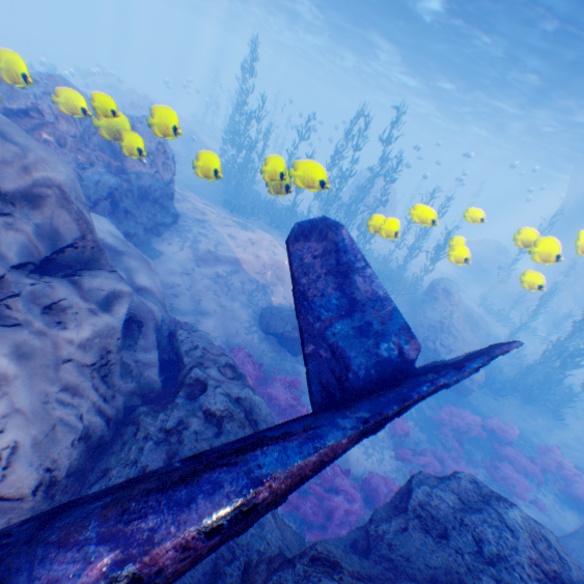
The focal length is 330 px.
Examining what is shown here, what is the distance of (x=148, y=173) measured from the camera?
1056 cm

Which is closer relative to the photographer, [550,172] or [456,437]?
[456,437]

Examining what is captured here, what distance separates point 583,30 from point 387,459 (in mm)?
17953

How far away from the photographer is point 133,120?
37.0 feet

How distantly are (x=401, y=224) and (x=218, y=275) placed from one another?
35.7 meters

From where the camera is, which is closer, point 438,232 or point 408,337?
point 408,337

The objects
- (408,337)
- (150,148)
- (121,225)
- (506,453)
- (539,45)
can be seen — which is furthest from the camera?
(539,45)

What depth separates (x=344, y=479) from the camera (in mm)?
8598

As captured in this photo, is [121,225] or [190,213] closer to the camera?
[121,225]

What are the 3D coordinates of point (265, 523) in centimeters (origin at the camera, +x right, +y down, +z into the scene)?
(-34, 290, 404)

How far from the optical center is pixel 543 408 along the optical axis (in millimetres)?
16104

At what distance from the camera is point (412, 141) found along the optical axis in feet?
266

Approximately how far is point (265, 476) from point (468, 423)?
13328 mm

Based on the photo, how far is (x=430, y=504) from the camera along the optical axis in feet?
16.0

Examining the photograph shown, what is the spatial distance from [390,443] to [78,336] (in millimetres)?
10573

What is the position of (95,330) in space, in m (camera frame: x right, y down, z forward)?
(-2.74, 0.54, 4.59)

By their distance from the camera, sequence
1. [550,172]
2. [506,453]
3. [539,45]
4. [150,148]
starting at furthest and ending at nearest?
[550,172] → [539,45] → [506,453] → [150,148]

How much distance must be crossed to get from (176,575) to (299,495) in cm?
649

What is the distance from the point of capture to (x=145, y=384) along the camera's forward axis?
559 centimetres

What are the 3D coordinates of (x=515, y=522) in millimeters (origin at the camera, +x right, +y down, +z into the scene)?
(3055, 3162, 4452)

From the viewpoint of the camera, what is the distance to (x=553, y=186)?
163ft

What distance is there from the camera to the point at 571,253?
94.1 feet

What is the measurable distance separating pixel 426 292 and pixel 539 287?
1147cm
